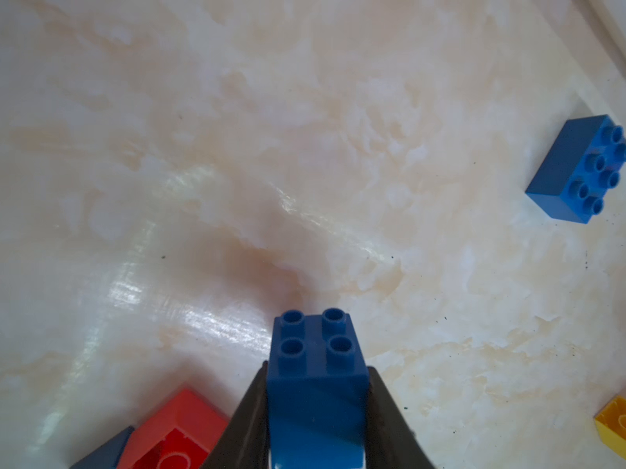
Between the spot at <245, 29> and the blue square lego at <314, 390>, the one that comes first in depth is the blue square lego at <314, 390>.
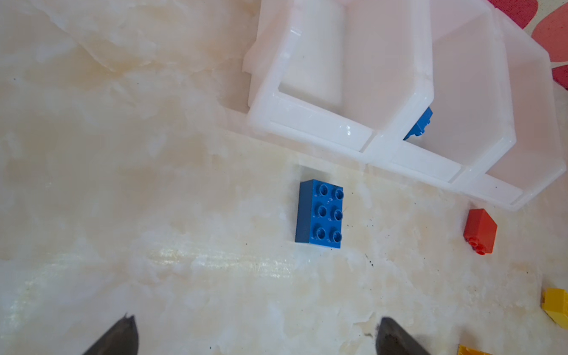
Between the blue lego at <320, 213> and the spot at <99, 158>, the one that comes first in depth is the spot at <99, 158>.
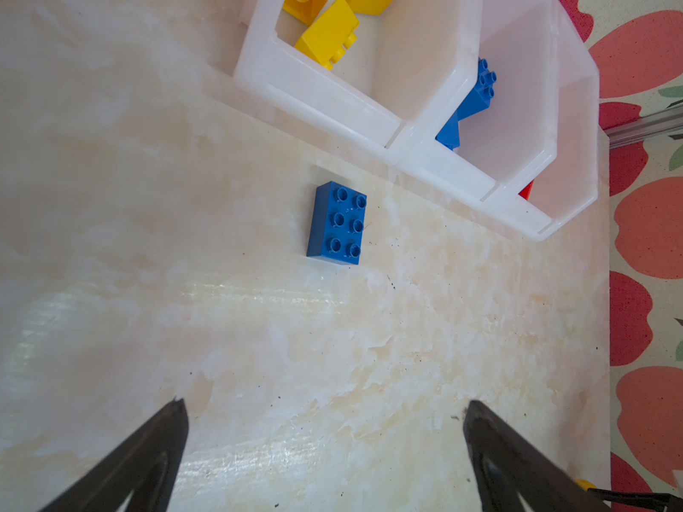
Between the spot at <263, 441> and the spot at <75, 237>, the one that comes first in depth is the spot at <75, 237>.
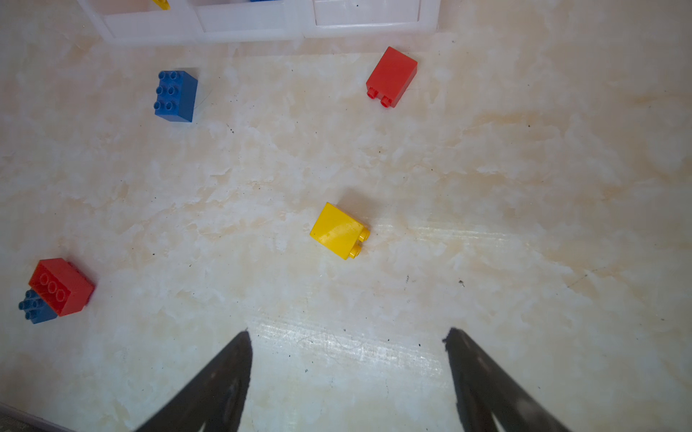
Between the spot at <255, 274> and the yellow square brick at <339, 229>, the one that comes first in depth is the yellow square brick at <339, 229>.
